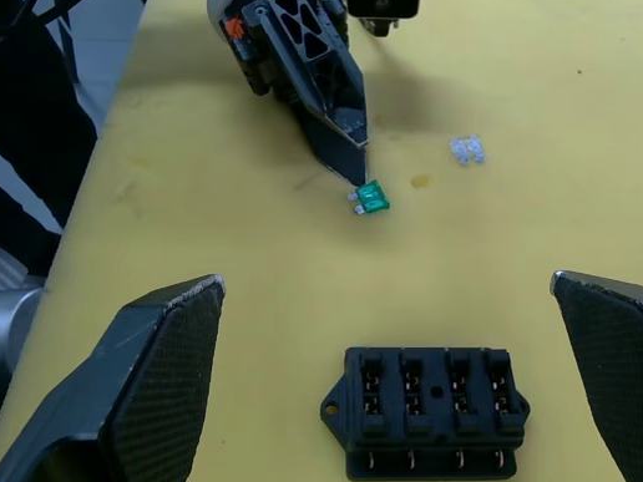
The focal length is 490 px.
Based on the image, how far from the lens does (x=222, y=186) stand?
257 millimetres

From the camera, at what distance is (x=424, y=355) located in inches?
7.23

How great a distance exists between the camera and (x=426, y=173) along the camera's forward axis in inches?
10.27

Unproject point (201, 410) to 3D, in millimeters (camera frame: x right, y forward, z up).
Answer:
(-22, 89, -31)

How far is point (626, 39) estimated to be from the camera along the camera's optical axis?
1.096ft

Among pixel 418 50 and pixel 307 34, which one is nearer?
pixel 307 34

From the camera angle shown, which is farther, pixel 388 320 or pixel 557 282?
pixel 388 320

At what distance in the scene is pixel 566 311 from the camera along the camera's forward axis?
0.098 metres

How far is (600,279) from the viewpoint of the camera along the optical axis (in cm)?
9.1

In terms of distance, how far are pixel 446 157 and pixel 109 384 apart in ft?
0.774

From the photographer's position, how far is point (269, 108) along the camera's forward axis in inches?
11.38

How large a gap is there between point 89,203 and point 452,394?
7.92 inches

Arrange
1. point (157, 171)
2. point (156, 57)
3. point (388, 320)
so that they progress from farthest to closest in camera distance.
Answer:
point (156, 57)
point (157, 171)
point (388, 320)

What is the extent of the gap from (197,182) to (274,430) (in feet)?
0.444

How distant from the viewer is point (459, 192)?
0.833ft

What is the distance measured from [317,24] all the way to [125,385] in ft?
0.715

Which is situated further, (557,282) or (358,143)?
(358,143)

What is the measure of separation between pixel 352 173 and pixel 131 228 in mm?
115

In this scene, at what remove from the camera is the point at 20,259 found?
0.898m

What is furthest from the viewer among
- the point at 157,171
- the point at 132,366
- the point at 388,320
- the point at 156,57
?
the point at 156,57

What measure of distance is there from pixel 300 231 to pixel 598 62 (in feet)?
0.797

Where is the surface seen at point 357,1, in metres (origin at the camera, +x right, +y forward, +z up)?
(0.019, 0.263, 0.130)

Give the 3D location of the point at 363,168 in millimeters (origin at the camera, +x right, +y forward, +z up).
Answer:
(22, 256, 38)
